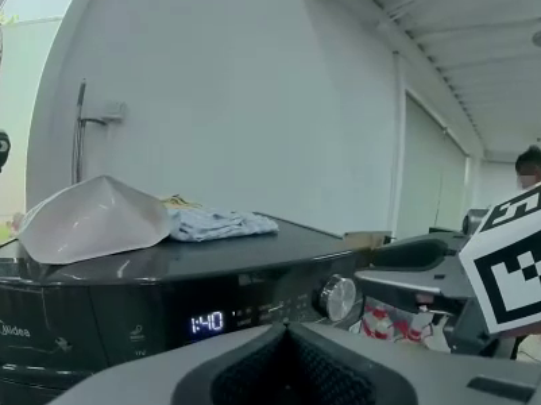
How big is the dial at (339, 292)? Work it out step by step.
True size ≈ 5.9 cm
Opposite edges: (329, 318), (345, 278)
Size in pixels = sqrt((345 - 329)^2 + (318 - 278)^2) = 43 px
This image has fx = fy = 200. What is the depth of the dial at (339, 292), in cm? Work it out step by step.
Depth = focal length * true size / size in pixels = 200 * 5.9 / 43 = 27.4 cm
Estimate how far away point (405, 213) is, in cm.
214.2
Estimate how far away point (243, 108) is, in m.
0.873
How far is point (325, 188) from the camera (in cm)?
124.5
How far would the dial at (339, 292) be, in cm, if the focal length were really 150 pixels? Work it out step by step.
Depth = focal length * true size / size in pixels = 150 * 5.9 / 43 = 20.6 cm
